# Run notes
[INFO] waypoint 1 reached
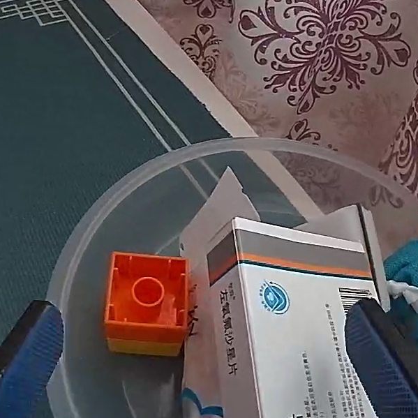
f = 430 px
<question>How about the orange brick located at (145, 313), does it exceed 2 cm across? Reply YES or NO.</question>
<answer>YES.</answer>
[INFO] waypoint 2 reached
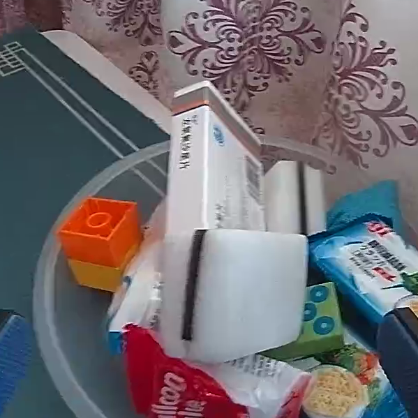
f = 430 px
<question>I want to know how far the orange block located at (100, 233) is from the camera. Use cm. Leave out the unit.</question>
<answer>21.1</answer>
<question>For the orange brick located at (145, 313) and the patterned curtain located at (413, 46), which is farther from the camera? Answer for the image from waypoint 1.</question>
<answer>patterned curtain</answer>
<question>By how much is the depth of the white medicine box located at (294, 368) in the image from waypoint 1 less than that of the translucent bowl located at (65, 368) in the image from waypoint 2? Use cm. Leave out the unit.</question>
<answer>4.8</answer>
